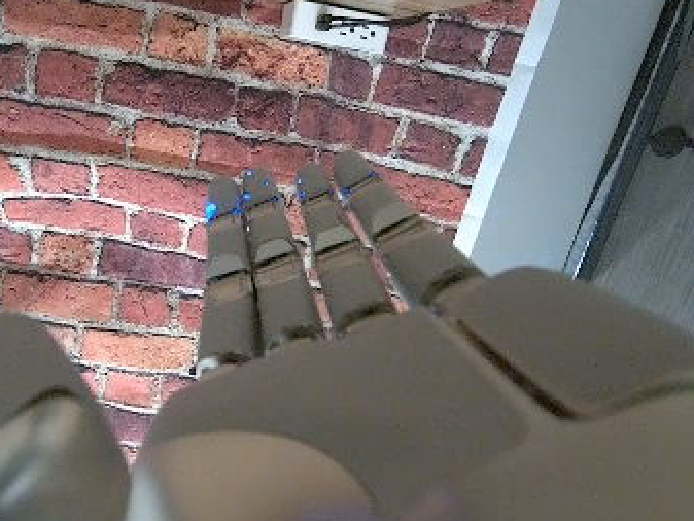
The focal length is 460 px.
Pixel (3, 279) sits 62.1 cm from the camera.
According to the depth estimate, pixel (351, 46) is 64.7 cm from the camera.
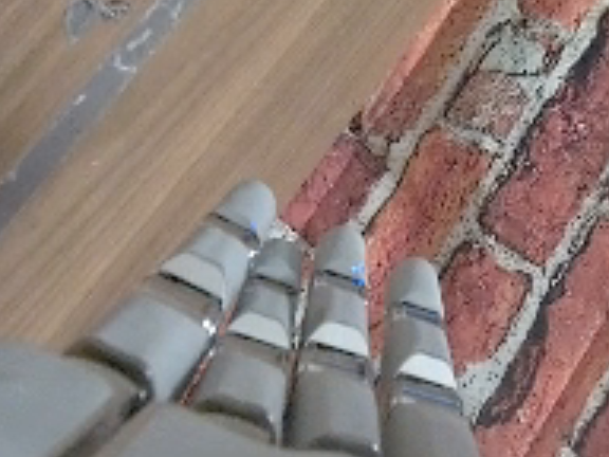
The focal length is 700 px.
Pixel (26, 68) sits 22.3 cm from the camera.
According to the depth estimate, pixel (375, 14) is 44.5 cm from the camera.
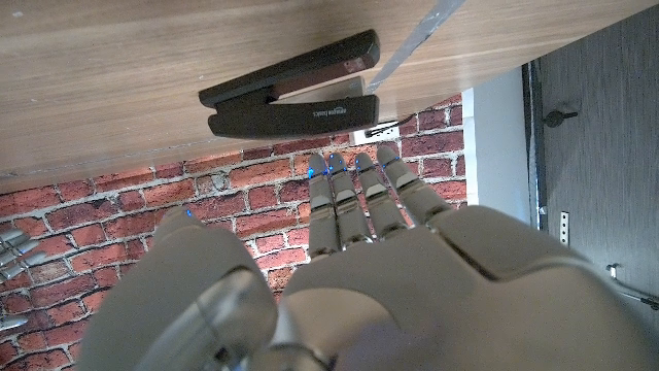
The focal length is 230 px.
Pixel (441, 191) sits 75.2 cm from the camera.
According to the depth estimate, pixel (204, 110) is 24.9 cm from the camera.
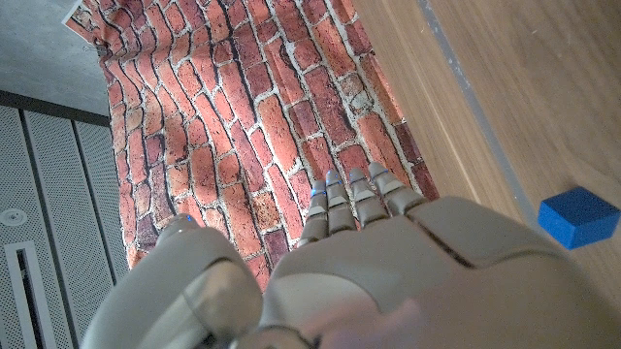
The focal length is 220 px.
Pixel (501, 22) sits 16.4 cm from the camera.
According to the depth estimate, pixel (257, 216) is 56.6 cm from the camera.
